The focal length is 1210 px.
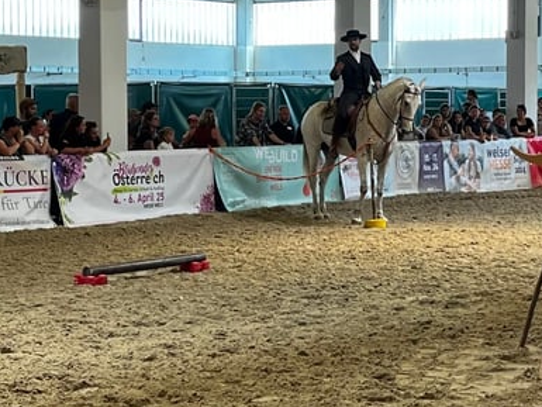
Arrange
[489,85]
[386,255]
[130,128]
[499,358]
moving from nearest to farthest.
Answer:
[499,358] → [386,255] → [130,128] → [489,85]

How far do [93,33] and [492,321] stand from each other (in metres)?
9.94

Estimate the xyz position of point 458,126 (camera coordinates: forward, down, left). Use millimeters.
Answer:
(22006, -1411, -3413)

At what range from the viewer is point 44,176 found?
1416cm

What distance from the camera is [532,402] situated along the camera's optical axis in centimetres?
620

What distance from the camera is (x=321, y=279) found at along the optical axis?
1059 centimetres

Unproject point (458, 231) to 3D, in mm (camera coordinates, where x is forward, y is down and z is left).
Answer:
(14207, 329, -2195)

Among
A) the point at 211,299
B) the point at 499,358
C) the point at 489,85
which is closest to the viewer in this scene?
the point at 499,358

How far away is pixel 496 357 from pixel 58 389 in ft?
8.49

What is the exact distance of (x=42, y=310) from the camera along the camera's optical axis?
9059 millimetres

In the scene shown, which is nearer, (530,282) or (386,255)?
(530,282)

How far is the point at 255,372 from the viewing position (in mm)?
6979

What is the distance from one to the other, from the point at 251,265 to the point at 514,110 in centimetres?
1385

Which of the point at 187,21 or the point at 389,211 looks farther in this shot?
the point at 187,21

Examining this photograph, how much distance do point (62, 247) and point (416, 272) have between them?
3.87 metres

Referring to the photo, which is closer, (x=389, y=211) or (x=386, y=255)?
(x=386, y=255)

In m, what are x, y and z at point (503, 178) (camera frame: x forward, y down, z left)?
(20.90, -0.44, -4.02)

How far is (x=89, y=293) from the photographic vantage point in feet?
32.3

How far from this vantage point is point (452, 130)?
2173cm

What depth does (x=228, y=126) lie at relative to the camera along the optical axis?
22629mm

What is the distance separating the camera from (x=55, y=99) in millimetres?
21592

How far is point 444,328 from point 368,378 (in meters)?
1.53

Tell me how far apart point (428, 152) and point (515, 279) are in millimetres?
9365
